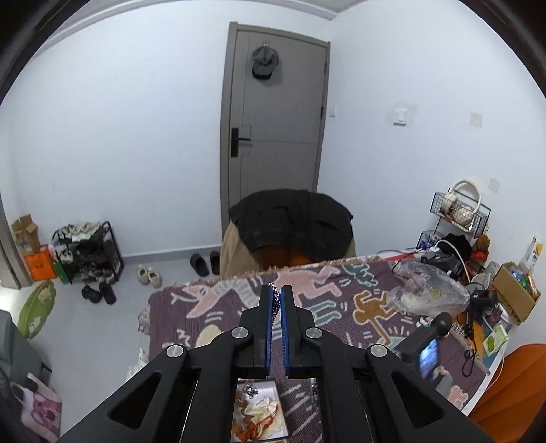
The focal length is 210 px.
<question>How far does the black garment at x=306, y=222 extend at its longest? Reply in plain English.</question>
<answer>I'd say 19.0 inches.</answer>
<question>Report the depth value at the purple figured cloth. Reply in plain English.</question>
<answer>Somewhere near 22.2 inches.</answer>
